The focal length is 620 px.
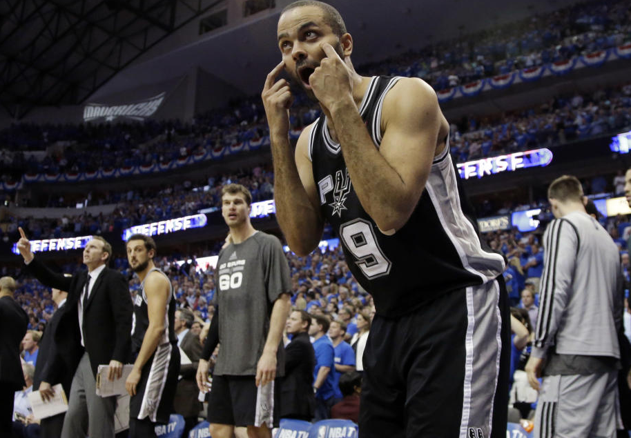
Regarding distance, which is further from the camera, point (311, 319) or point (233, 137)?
point (233, 137)

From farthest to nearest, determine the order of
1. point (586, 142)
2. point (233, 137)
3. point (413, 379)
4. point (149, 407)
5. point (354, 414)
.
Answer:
1. point (233, 137)
2. point (586, 142)
3. point (354, 414)
4. point (149, 407)
5. point (413, 379)

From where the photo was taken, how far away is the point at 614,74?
23.3 metres

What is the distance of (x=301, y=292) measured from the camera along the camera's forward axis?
43.7 feet

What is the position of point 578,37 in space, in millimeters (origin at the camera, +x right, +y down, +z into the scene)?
(9981, -6882, 23654)

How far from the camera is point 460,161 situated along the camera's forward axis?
2227 centimetres

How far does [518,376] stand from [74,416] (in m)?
3.69

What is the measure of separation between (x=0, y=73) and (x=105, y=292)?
114 feet

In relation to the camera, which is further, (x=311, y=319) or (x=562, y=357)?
(x=311, y=319)

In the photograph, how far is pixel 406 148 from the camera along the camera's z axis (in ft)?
5.52

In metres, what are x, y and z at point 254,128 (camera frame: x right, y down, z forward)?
(-3.10, -4.59, 31.65)

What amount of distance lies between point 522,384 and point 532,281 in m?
3.91

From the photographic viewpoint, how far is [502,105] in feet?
85.9

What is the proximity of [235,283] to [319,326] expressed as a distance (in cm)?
324

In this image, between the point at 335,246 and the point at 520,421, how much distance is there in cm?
1648

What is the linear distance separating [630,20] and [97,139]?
28.7m

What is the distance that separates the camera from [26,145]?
3713cm

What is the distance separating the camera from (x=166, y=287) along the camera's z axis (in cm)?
452

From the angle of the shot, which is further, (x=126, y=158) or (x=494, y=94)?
(x=126, y=158)

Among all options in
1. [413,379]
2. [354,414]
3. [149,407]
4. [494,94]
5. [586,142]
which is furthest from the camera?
[494,94]

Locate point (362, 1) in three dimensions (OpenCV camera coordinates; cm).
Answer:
(212, -974, 2792)

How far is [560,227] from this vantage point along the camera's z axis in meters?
3.42

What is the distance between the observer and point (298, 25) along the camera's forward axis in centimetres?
189
